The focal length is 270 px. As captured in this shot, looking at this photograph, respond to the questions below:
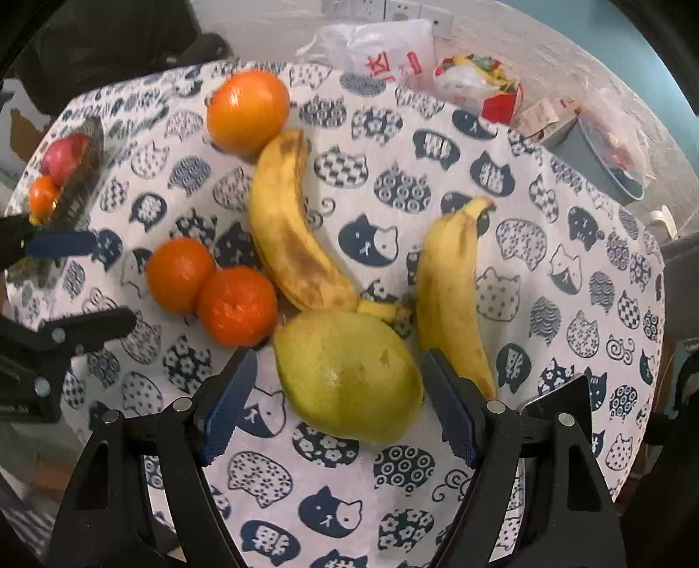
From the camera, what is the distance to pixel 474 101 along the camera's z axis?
0.365 m

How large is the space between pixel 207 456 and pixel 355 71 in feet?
2.168

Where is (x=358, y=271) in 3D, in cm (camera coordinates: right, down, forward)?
(1.3, -0.7, 17.5)

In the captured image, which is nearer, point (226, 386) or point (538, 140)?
point (226, 386)

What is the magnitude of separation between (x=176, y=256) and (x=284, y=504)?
167mm

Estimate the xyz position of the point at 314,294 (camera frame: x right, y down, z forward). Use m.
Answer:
(-0.013, 0.006, 0.146)

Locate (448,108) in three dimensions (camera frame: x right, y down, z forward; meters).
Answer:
(0.093, -0.146, 0.177)

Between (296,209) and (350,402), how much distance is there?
10.9 centimetres

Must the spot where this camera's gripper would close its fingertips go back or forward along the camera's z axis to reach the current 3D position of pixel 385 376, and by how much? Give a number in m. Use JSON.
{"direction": "back", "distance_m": 0.034}

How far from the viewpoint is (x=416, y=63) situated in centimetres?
44.5

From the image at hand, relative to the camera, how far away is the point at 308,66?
193 millimetres

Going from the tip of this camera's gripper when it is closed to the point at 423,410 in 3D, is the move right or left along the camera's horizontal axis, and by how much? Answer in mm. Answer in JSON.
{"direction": "right", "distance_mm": 53}

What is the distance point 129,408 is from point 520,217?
33.1cm

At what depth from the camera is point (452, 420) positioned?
77 millimetres

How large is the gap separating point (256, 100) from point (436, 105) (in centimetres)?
14.3

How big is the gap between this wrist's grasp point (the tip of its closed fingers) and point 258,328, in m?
0.045

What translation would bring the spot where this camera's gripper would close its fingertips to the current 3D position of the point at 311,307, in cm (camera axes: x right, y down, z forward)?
(-1.6, -2.3, 1.9)

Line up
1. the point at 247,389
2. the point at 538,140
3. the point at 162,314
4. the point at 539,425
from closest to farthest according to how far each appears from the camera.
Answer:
the point at 539,425 → the point at 247,389 → the point at 162,314 → the point at 538,140

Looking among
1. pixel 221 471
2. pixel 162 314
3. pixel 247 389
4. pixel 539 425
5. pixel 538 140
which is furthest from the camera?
pixel 538 140

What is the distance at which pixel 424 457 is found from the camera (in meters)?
0.141

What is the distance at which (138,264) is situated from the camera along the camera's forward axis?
17.1 cm

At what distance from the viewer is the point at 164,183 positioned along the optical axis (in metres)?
0.184

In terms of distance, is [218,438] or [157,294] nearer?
[218,438]

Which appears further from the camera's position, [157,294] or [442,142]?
[442,142]

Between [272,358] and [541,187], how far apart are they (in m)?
0.238

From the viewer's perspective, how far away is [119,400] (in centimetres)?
14.3

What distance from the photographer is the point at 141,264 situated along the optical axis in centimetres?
17.1
